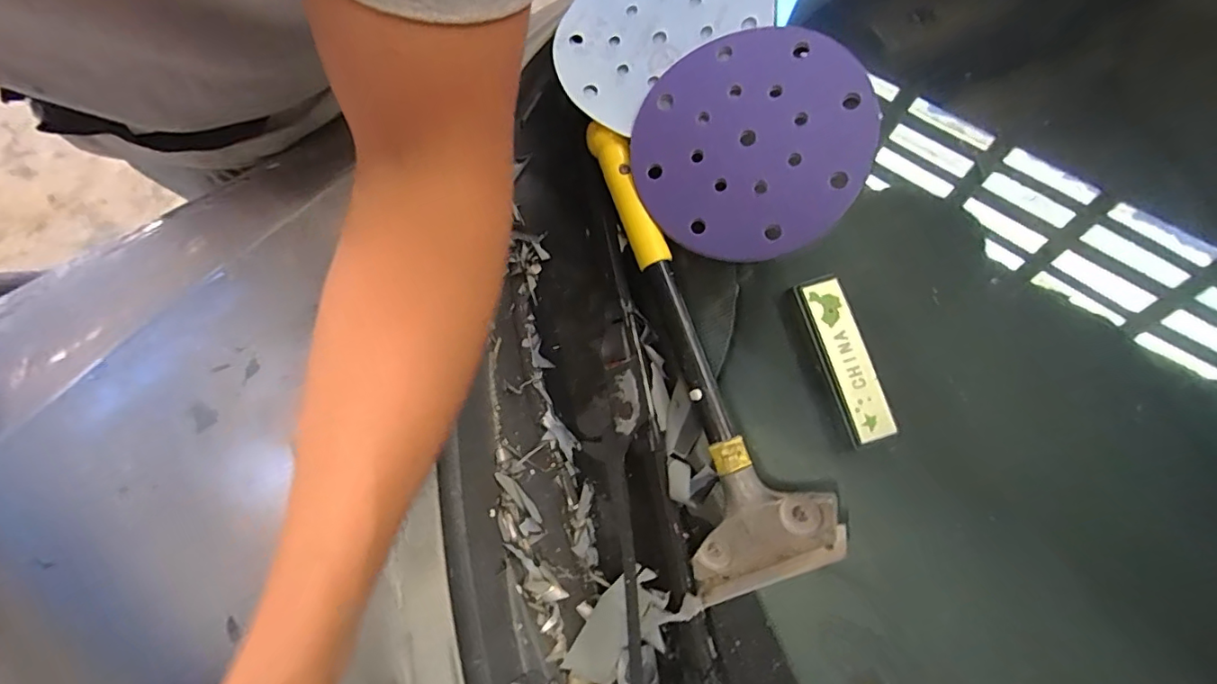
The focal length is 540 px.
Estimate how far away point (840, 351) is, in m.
0.35
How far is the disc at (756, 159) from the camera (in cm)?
33.2
